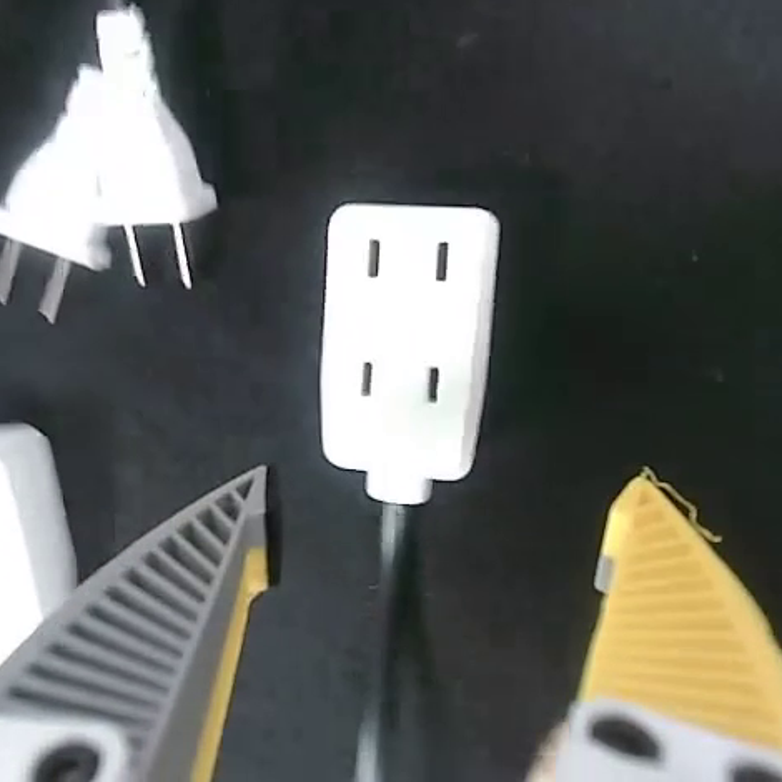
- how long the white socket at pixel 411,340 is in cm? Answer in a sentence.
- The physical length of the white socket at pixel 411,340 comes to roughly 5.7 cm.
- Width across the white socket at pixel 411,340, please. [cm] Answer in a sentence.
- From the image, the width of the white socket at pixel 411,340 is estimated at 3.0 cm.
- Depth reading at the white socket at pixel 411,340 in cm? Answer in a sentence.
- In this image, the depth of the white socket at pixel 411,340 is roughly 13.6 cm.
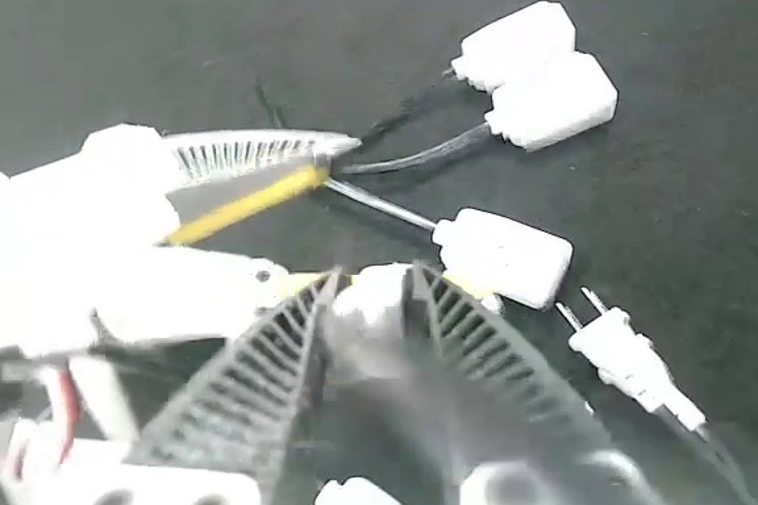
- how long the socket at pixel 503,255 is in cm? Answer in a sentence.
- The physical length of the socket at pixel 503,255 comes to roughly 6.0 cm.
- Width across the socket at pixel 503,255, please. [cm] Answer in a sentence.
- From the image, the width of the socket at pixel 503,255 is estimated at 3.3 cm.
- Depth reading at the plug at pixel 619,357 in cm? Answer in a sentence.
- In this image, the depth of the plug at pixel 619,357 is roughly 23.3 cm.
